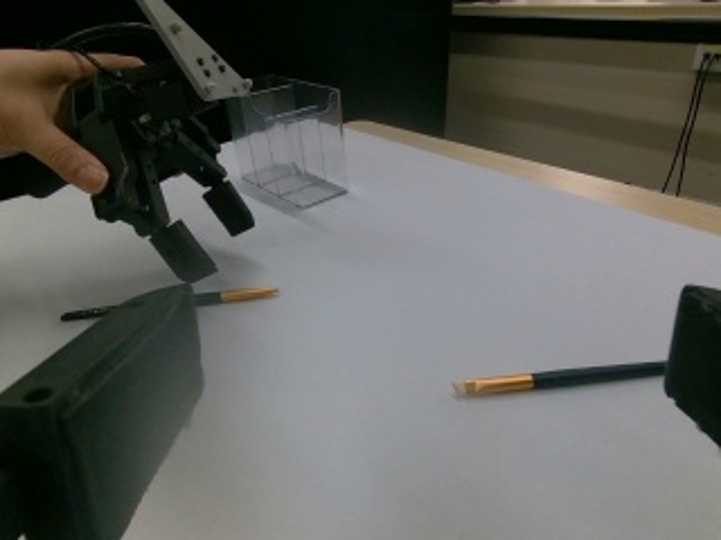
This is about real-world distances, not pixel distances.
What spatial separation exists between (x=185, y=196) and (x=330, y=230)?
0.19 m

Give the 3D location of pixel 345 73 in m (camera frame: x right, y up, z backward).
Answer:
(-0.033, 0.463, -1.151)

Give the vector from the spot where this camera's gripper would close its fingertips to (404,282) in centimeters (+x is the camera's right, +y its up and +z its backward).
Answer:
(1.7, -0.3, -23.9)

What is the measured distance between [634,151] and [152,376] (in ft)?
5.34

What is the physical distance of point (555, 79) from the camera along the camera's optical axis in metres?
1.50

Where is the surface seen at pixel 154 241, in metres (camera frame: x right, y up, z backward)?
(-0.128, 0.017, -0.310)

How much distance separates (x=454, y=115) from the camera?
1828 millimetres

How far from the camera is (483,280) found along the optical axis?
1.129 feet

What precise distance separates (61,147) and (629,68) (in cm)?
148.7

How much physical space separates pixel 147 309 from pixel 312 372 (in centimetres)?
20.8

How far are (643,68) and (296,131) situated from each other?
128.0 centimetres

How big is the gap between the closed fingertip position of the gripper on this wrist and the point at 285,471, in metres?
0.15

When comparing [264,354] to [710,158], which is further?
[710,158]

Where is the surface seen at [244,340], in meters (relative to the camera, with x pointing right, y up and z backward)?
(-0.072, -0.044, -0.310)

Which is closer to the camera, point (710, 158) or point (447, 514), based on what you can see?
point (447, 514)

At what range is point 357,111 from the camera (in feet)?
3.98

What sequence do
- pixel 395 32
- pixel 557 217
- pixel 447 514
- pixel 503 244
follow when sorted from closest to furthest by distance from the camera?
pixel 447 514 < pixel 503 244 < pixel 557 217 < pixel 395 32

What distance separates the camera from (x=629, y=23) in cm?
109.6

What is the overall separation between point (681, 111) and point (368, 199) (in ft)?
4.05

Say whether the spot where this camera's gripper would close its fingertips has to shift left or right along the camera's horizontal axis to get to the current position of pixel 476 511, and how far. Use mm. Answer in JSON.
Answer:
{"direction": "right", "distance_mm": 33}

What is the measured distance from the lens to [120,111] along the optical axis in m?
0.29

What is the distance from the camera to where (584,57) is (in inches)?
55.23

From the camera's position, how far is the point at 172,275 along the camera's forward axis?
38.6 centimetres

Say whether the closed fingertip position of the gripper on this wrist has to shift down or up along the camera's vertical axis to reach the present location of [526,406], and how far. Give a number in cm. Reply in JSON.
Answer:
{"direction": "down", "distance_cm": 6.3}

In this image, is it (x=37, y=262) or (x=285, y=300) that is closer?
(x=285, y=300)

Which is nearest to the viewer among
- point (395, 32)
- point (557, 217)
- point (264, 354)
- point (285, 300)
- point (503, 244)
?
point (264, 354)

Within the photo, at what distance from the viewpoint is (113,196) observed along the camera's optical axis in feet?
0.94
